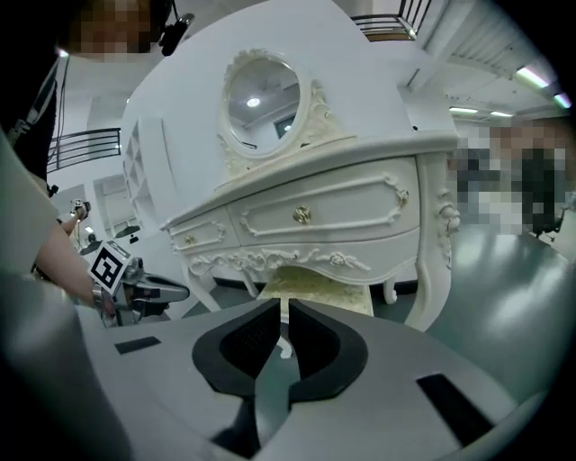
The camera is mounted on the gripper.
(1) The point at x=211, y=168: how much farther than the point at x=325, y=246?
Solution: roughly 51.8cm
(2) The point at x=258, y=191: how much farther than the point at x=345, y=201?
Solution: roughly 6.6cm
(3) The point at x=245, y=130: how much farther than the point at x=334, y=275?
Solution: roughly 35.8cm
